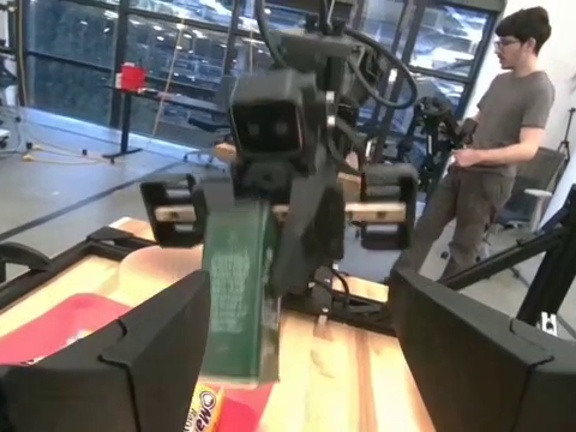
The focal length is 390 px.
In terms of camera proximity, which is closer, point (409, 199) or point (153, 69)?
point (409, 199)

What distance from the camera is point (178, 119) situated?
4500 mm

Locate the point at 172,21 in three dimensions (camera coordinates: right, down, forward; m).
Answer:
(-1.257, -2.112, 4.155)

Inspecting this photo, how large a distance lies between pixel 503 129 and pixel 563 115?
1974 millimetres

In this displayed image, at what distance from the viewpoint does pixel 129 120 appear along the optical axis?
4.590 meters

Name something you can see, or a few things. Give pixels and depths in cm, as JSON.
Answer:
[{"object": "person", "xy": [491, 133], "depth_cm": 210.1}, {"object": "dark green pouch", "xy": [239, 294], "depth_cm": 16.6}]

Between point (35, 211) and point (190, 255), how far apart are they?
2.772 metres

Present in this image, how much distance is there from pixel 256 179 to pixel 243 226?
0.092 meters

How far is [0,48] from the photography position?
3.695 metres

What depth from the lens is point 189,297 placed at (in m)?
0.084

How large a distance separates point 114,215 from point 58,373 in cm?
330.1

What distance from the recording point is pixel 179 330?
0.077 metres

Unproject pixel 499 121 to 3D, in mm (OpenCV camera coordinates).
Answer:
(1100, -490, 2063)

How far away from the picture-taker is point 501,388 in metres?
0.066

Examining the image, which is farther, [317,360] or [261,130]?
[317,360]

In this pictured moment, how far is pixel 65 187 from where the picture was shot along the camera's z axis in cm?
339.0

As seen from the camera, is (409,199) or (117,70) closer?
(409,199)

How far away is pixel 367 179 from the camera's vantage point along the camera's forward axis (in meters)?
0.245
